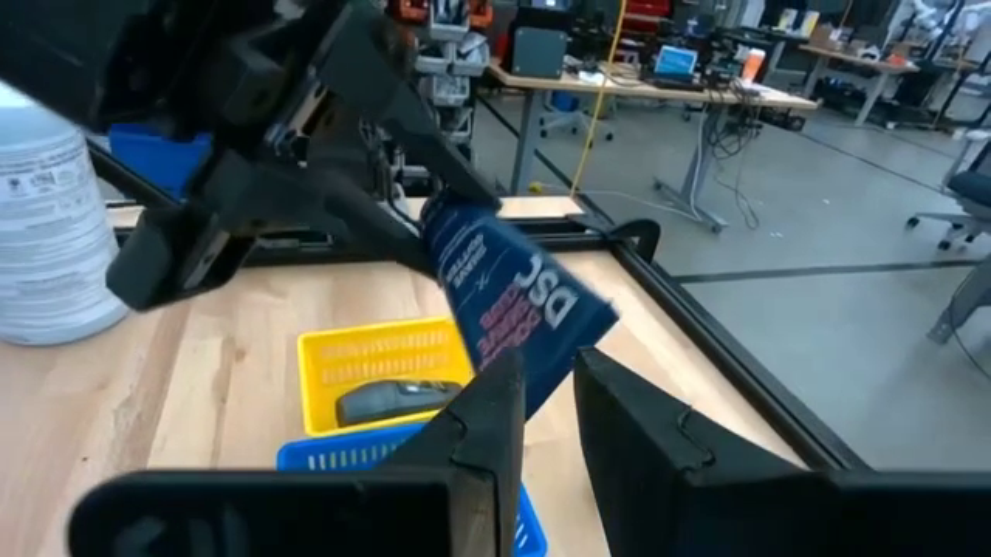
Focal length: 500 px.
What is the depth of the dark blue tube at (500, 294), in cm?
15.1
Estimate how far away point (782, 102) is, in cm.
256.2
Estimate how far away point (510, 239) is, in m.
0.154
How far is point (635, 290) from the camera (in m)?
0.664
